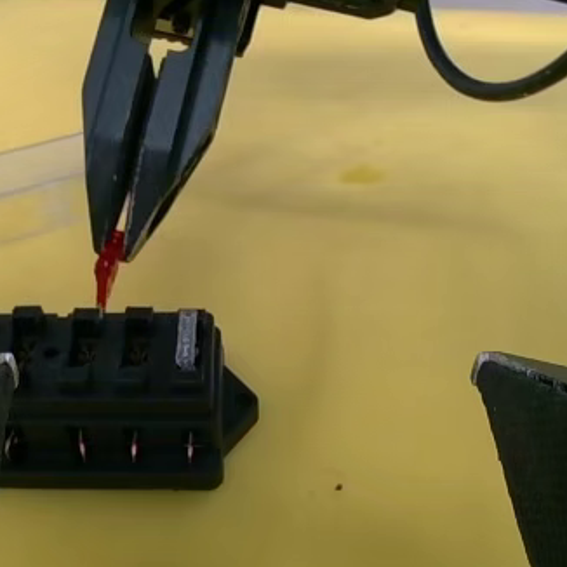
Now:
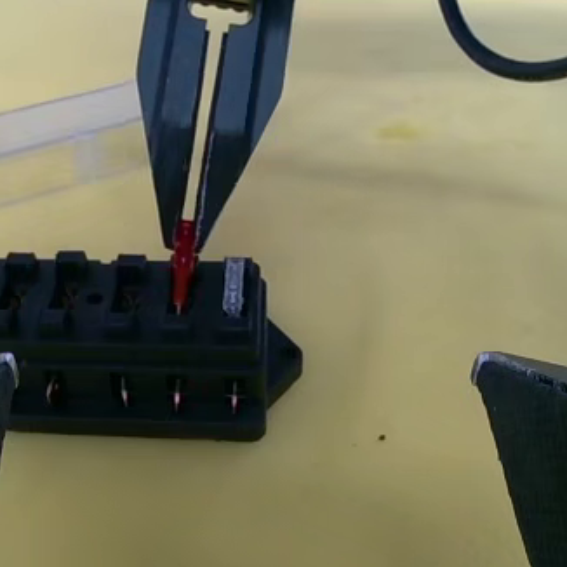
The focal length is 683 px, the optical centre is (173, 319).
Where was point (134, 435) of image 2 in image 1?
[93, 486]
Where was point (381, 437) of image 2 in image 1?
[338, 485]
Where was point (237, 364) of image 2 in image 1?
[192, 415]
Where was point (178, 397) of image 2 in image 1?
[135, 448]
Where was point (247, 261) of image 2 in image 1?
[200, 313]
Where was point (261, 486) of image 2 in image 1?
[217, 536]
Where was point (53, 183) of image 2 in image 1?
[19, 229]
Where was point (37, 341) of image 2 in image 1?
out of view
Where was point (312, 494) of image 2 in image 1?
[266, 544]
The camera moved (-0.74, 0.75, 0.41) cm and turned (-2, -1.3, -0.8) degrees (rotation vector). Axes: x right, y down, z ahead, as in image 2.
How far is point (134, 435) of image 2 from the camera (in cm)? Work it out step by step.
Same point in image 1: (93, 486)
Lens distortion: small
Without the rotation = (93, 486) rotated by (2, 1.3, 0.8) degrees = (107, 460)
Parallax in x = 107 − 134 = -27 px
Pixels from centre = 107 − 173 = -66 px
Depth = (focal length × move right − pixels from centre × move ahead) / parallax = (683 × (-0.74) − (-66) × 0.41) / (-27) = (-505.42 − (-27.06)) / (-27) = -478.36 / (-27) = 17.7 cm
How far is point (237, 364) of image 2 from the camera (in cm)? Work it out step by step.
Same point in image 1: (192, 415)
Lens distortion: small
Without the rotation = (192, 415) rotated by (2, 1.3, 0.8) degrees = (206, 391)
Parallax in x = 206 − 237 = -31 px
Pixels from centre = 206 − 173 = 33 px
Depth = (focal length × move right − pixels from centre × move ahead) / parallax = (683 × (-0.74) − 33 × 0.41) / (-31) = (-505.42 − 13.53) / (-31) = -518.95 / (-31) = 16.7 cm
